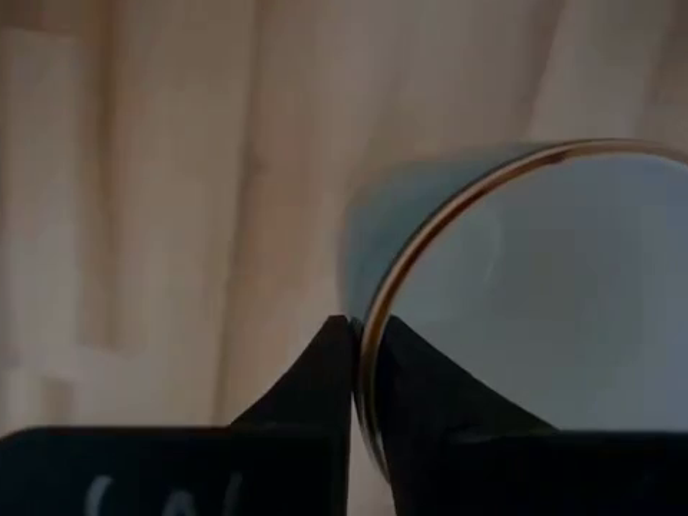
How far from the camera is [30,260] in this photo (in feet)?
0.878

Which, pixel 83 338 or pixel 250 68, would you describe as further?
pixel 83 338

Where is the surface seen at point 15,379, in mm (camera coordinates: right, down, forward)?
(-213, 79, 289)

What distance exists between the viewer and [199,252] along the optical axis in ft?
0.854

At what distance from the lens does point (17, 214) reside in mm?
261

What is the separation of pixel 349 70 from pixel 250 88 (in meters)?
0.051

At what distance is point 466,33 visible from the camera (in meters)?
0.223

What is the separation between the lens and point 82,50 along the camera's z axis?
235 mm

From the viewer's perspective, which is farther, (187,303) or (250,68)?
(187,303)

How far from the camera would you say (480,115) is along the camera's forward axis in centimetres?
23.2

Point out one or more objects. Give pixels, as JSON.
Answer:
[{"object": "pale mug", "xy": [566, 287]}]

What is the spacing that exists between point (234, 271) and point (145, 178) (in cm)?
7.1

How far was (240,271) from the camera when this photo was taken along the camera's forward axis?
0.860ft

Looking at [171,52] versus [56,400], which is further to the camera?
[56,400]

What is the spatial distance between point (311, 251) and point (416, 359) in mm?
178

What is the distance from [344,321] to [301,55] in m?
0.172

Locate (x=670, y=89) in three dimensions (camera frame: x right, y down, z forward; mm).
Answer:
(154, -79, 224)

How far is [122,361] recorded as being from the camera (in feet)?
0.923
